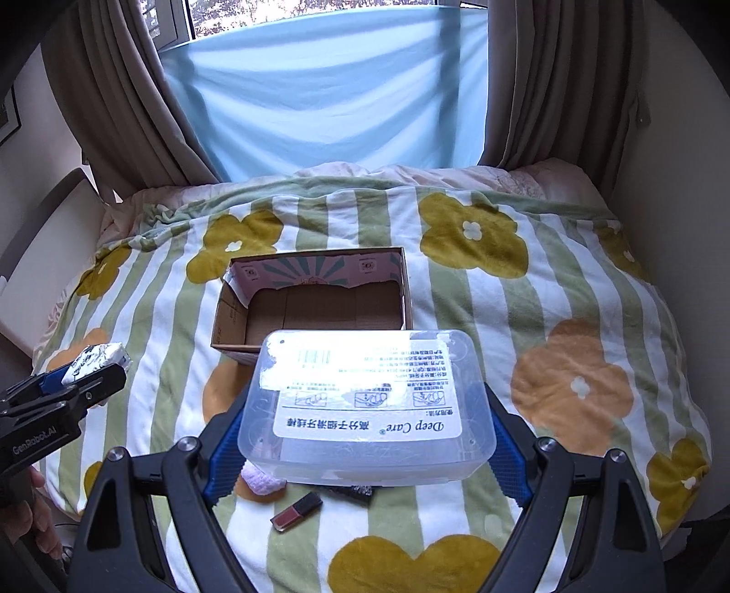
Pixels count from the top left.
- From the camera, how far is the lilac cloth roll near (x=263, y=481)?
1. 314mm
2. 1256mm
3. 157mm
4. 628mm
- 1. 314mm
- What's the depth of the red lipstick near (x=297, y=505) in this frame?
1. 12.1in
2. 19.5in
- 1. 12.1in
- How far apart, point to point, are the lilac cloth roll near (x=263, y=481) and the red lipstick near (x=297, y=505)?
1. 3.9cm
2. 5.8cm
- 2. 5.8cm
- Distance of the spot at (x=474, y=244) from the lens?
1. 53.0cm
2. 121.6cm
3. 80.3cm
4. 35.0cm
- 1. 53.0cm
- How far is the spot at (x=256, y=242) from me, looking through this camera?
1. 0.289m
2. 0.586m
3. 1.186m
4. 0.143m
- 2. 0.586m
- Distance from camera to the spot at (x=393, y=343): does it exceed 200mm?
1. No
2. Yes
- 1. No
